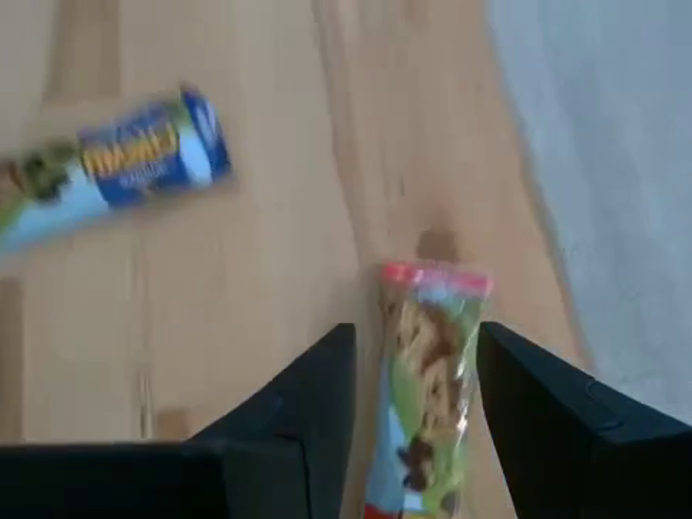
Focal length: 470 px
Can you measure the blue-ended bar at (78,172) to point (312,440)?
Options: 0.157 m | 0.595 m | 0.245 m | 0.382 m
0.157 m
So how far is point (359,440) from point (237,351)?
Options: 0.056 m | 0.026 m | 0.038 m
0.056 m
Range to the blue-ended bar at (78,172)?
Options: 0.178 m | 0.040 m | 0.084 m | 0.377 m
0.178 m
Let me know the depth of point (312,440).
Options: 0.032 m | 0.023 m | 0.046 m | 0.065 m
0.065 m
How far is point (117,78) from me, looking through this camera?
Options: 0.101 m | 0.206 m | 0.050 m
0.206 m
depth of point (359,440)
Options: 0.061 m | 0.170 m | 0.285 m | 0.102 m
0.170 m
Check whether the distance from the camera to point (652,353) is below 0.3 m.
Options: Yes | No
Yes
